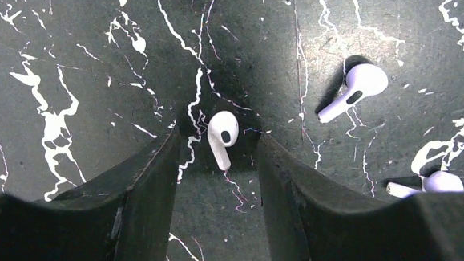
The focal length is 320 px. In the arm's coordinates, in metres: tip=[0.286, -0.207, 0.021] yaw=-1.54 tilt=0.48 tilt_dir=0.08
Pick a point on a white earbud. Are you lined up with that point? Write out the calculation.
White earbud: at (223, 128)
Spot straight below the gripper: (217, 133)
Error right in the image: about 0.003 m
Error up in the image: about 0.003 m
Image right, in the arm's axes = (cos(yaw), sin(yaw)) = (cos(-1.54), sin(-1.54)) = (0.031, -1.000)
Image up, in the arm's axes = (-sin(yaw), cos(yaw)) = (1.000, 0.031)
Move = error right * image right + error up * image up = 0.003 * (0.031, -1.000) + 0.003 * (1.000, 0.031) = (0.003, -0.003) m
Target = tip + move = (0.286, -0.207) + (0.003, -0.003) = (0.289, -0.210) m
Distance to move = sqrt(0.003^2 + (-0.003)^2) = 0.004 m
Lined up (within 0.02 m)? 0.004 < 0.02, so yes
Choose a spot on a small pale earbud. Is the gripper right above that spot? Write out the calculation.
Small pale earbud: at (441, 181)
Spot straight below the gripper: (217, 133)
Error right in the image: about 0.108 m
Error up in the image: about -0.021 m
Image right, in the arm's axes = (cos(yaw), sin(yaw)) = (cos(-1.54), sin(-1.54)) = (0.031, -1.000)
Image up, in the arm's axes = (-sin(yaw), cos(yaw)) = (1.000, 0.031)
Move = error right * image right + error up * image up = 0.108 * (0.031, -1.000) + (-0.021) * (1.000, 0.031) = (-0.018, -0.109) m
Target = tip + move = (0.286, -0.207) + (-0.018, -0.109) = (0.268, -0.316) m
Distance to move = sqrt((-0.018)^2 + (-0.109)^2) = 0.110 m
Lined up (within 0.02 m)? 0.110 >= 0.02, so no
